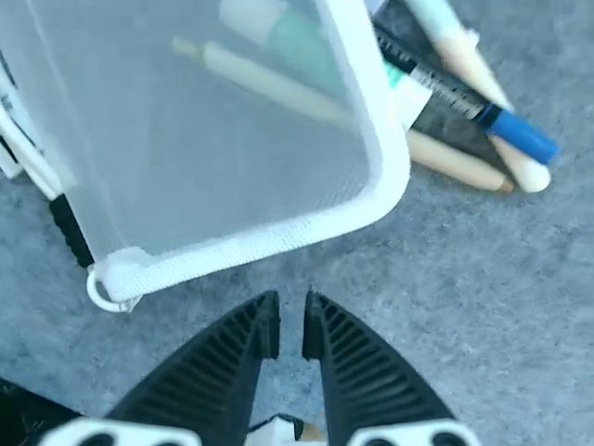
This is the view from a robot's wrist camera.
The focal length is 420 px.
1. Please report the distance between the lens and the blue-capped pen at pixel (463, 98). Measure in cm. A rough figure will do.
About 15 centimetres
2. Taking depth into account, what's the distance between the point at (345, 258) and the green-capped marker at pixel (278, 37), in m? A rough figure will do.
About 0.09 metres
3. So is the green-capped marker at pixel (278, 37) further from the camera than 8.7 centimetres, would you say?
Yes
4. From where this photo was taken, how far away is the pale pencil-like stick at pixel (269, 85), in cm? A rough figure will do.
About 17 centimetres
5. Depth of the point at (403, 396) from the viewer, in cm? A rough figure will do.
About 9 centimetres
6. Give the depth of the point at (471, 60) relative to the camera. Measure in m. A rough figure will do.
About 0.16 metres
